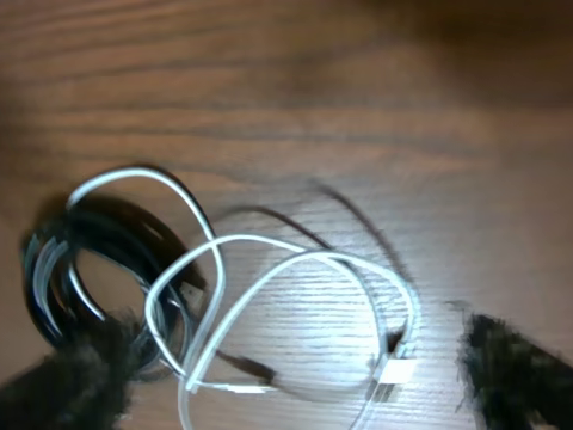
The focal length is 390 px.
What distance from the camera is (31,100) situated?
0.198 meters

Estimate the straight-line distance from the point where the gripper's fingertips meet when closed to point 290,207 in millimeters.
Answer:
95

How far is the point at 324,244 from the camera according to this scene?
18.3 cm

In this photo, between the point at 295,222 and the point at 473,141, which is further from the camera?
the point at 295,222

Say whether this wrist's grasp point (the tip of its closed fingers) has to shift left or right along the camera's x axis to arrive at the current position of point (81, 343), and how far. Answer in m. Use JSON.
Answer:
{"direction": "left", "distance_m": 0.042}

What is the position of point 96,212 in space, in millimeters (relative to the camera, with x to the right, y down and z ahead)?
(-101, -2, 206)

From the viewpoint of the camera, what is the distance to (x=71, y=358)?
0.073m

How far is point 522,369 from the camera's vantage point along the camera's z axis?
73 mm

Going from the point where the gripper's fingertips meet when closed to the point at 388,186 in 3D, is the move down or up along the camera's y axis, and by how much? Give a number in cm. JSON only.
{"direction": "up", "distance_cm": 4.7}

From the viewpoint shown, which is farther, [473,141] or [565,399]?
[473,141]

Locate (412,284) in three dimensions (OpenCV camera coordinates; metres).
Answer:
(0.058, 0.032, 0.179)

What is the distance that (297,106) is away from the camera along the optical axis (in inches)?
6.56

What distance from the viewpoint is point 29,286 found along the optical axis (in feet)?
0.710

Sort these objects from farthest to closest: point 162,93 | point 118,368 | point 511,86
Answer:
1. point 162,93
2. point 511,86
3. point 118,368

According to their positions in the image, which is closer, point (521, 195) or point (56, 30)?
point (521, 195)

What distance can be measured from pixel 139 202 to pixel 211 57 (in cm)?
8.3

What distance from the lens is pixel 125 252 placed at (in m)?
0.194

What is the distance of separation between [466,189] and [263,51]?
10.3 centimetres

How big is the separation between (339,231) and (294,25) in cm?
9.0

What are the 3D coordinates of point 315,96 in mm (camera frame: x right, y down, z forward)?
(12, -50, 163)

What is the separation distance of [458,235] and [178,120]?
137mm

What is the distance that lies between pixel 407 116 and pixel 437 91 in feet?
0.047

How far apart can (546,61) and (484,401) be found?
123 mm

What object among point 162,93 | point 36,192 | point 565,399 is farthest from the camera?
point 36,192

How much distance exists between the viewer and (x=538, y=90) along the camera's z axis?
143 mm

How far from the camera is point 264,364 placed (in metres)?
0.215

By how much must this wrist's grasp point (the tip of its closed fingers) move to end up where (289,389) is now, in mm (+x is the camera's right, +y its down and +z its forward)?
(1, 63, 121)
